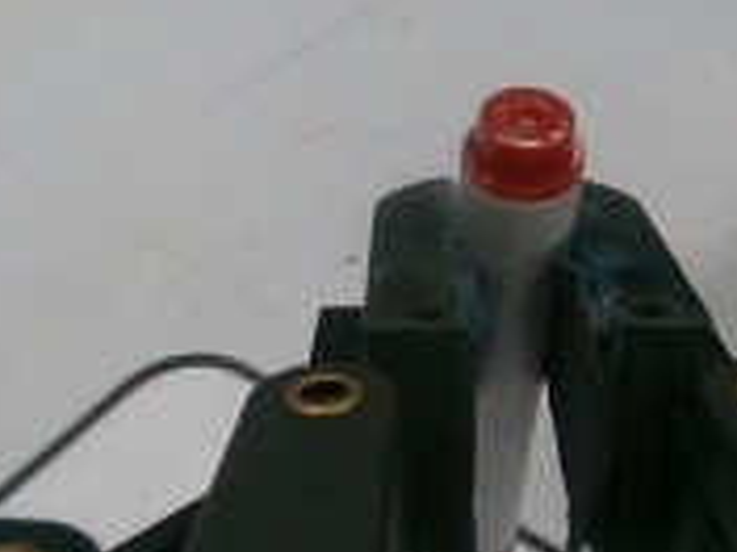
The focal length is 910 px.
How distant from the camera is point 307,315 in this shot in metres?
0.226

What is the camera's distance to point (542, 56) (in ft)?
1.024

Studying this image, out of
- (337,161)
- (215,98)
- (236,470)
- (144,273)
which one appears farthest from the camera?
(215,98)

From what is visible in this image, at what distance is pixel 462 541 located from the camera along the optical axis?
0.274ft

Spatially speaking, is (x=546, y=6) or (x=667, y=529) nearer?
(x=667, y=529)

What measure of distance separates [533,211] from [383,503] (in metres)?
0.043

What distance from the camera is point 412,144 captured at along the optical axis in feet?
0.903

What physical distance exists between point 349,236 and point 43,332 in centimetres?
8.0

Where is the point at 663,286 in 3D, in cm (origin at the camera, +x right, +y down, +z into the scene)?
(3.0, 0.1, 8.9)

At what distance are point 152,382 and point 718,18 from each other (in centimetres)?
25.0

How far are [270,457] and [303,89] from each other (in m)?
0.236

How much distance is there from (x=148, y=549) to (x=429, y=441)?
0.026m

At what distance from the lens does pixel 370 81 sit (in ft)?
0.979

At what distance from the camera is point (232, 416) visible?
0.661 ft

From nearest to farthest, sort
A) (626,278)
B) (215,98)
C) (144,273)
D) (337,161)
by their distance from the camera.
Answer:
(626,278)
(144,273)
(337,161)
(215,98)

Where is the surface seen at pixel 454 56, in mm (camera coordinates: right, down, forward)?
(30, -75, 310)

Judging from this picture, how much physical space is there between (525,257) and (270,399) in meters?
0.036

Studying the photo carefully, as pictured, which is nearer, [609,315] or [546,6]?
[609,315]

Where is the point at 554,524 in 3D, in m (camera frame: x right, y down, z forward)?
(0.039, 0.052, 0.184)

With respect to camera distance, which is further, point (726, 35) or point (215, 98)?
point (726, 35)

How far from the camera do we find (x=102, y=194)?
25.6 cm

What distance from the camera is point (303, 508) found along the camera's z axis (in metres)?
0.064

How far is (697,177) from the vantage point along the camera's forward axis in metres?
0.267
